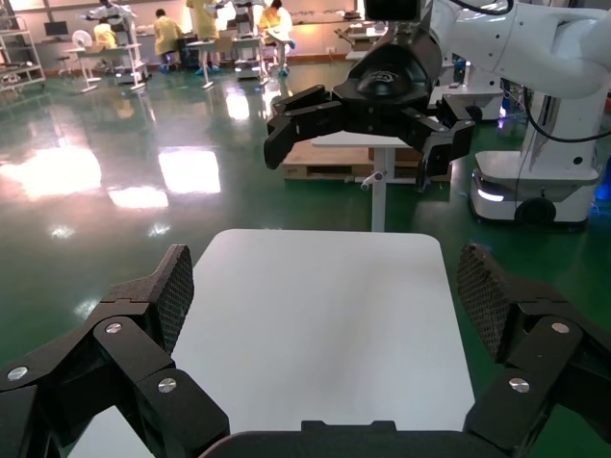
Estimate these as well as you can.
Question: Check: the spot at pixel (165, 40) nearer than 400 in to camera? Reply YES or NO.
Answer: YES

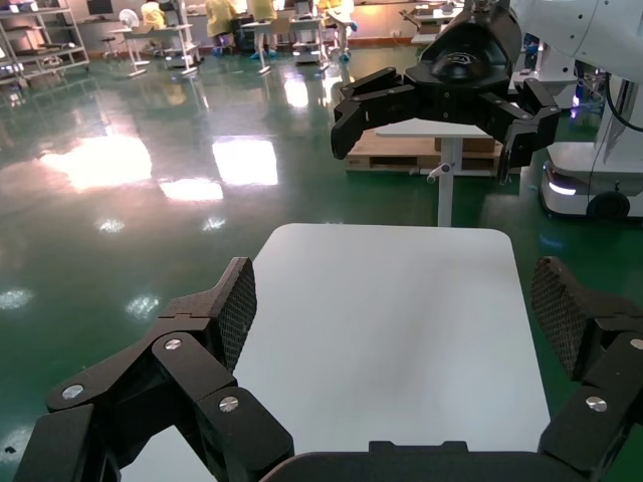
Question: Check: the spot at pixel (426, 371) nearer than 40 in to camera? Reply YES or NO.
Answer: YES

